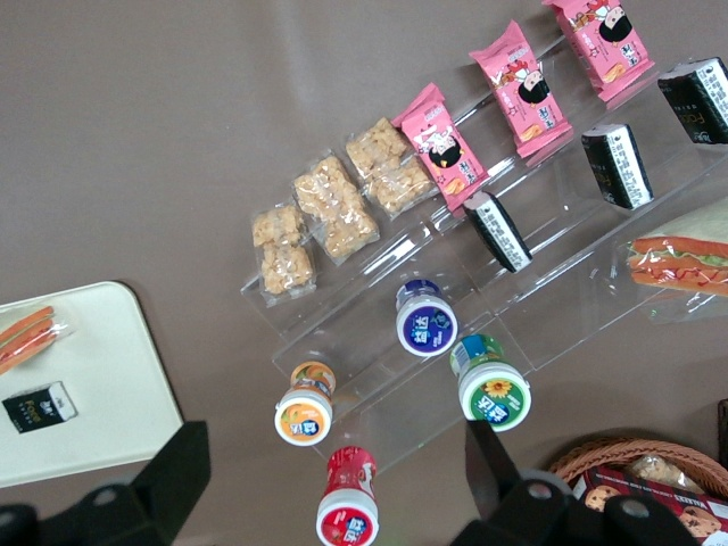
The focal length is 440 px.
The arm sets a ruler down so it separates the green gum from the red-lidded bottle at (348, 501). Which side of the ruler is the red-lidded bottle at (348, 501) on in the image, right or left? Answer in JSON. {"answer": "left"}
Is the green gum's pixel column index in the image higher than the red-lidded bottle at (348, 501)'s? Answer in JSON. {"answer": "yes"}
